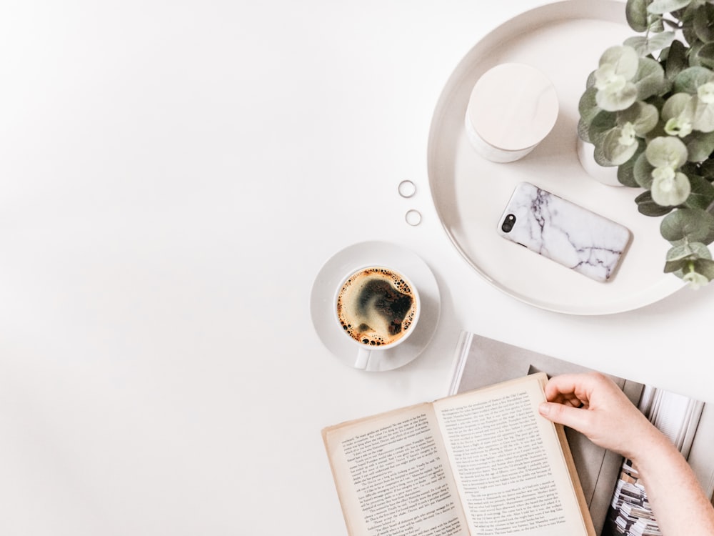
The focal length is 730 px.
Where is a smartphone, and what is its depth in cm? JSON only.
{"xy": [564, 232], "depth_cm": 78.6}
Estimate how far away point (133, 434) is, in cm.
86.5
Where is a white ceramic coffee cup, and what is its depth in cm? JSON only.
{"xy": [405, 330], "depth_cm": 80.8}
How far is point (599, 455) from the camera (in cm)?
80.3
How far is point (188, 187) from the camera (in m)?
0.859
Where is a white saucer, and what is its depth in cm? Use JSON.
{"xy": [361, 260], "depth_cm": 83.0}
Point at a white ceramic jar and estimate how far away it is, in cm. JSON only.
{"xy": [510, 111], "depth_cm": 73.6}
